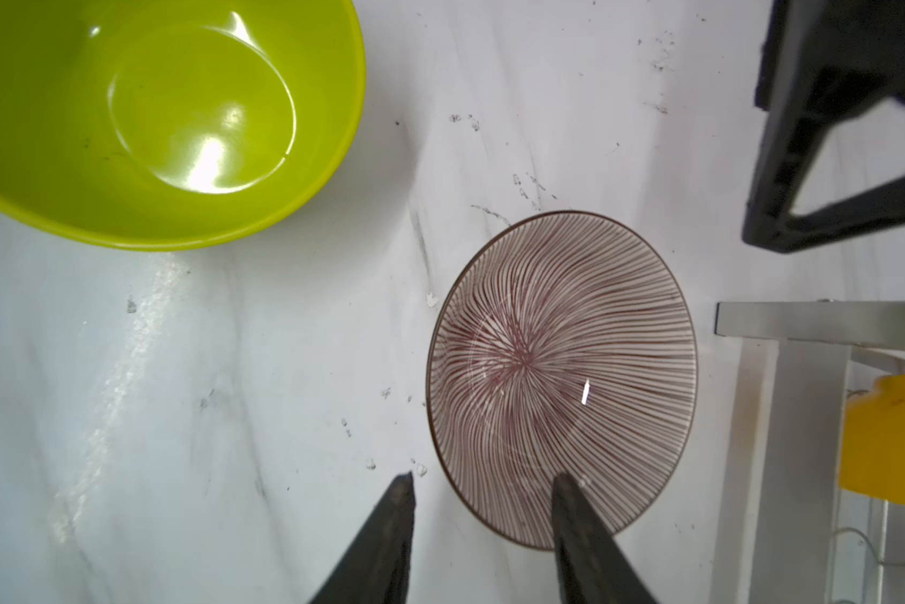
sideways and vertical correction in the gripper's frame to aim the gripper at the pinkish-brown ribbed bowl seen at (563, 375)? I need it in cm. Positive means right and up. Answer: (4.3, -2.8)
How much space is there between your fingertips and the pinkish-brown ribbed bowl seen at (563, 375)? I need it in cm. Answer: 9.5
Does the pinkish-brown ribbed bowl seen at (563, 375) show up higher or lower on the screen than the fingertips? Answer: higher
